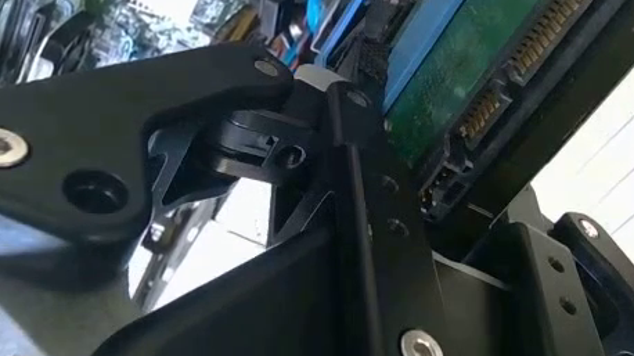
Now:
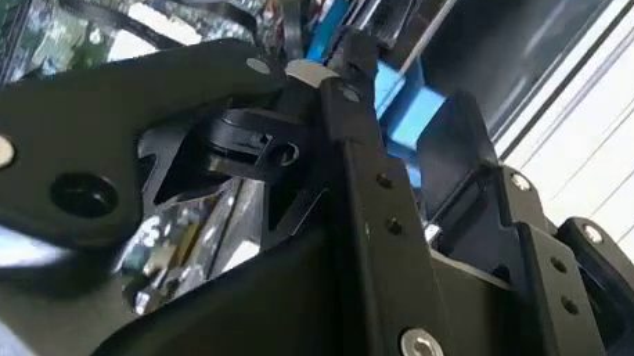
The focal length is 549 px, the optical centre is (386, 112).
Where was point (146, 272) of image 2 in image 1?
hidden
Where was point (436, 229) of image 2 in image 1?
hidden
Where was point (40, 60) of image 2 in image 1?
out of view
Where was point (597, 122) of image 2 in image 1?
hidden
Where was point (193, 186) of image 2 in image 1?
on the gripper
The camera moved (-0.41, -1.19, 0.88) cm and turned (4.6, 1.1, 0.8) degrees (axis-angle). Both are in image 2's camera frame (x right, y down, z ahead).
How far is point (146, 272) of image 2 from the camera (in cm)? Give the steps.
Match in image 1: hidden, so can't triangulate
Depth by eye ~ 40.1 cm
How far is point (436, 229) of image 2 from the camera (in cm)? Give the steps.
Match in image 1: hidden, so can't triangulate
Depth by eye ~ 13.9 cm
